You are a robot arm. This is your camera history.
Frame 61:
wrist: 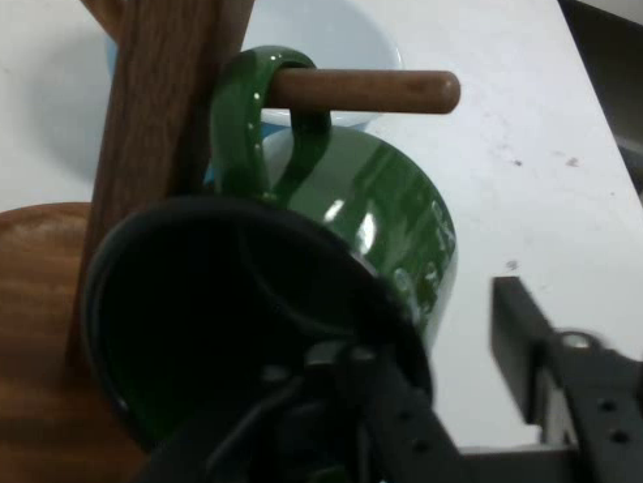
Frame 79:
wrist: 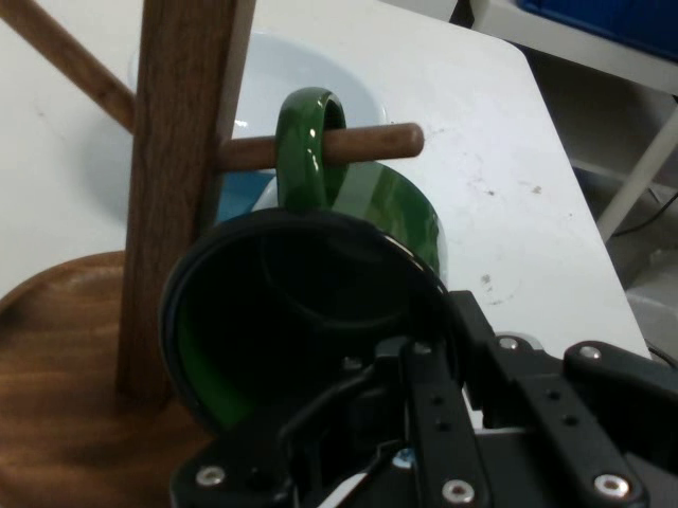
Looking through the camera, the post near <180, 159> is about 21.3 centimetres away.
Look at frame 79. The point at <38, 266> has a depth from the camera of 32.5 centimetres.
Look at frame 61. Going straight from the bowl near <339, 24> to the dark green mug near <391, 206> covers 25.0 centimetres.
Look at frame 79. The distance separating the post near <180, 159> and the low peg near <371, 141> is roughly 7.0 centimetres.
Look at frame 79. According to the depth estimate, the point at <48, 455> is 24.8 centimetres from the camera.
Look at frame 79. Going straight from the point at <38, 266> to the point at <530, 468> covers 28.5 centimetres.
